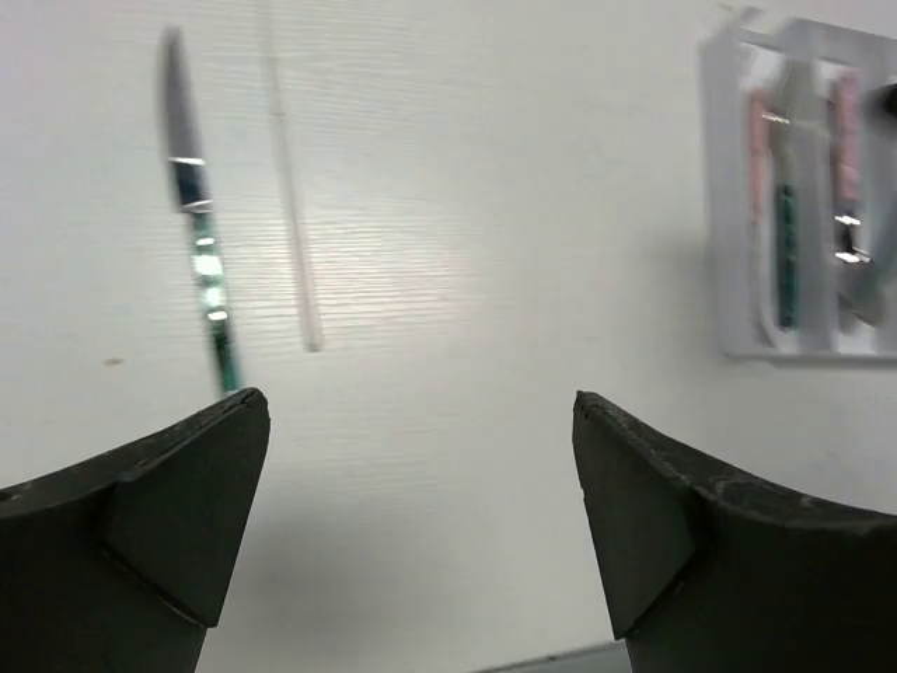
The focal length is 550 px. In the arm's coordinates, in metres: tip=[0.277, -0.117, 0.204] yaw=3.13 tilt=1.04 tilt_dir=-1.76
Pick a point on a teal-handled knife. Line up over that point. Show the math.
Teal-handled knife: at (185, 161)
Where the gripper would land: (337, 409)
Gap right in the image ≈ -0.095 m
Gap up in the image ≈ 0.144 m
Image right, in the arm's axes = (cos(yaw), sin(yaw)) = (cos(3.13), sin(3.13)) = (-1.000, 0.012)
Image up, in the arm's axes = (-sin(yaw), cos(yaw)) = (-0.012, -1.000)
Move = gap right · image right + gap up · image up = -0.095 · (-1.000, 0.012) + 0.144 · (-0.012, -1.000) = (0.093, -0.145) m
Goal = tip + move = (0.277, -0.117) + (0.093, -0.145) = (0.370, -0.262) m
Length of the move = √(0.093² + (-0.145)²) = 0.172 m
Lined up to begin with (within 0.02 m)? 0.172 ≥ 0.02, so no
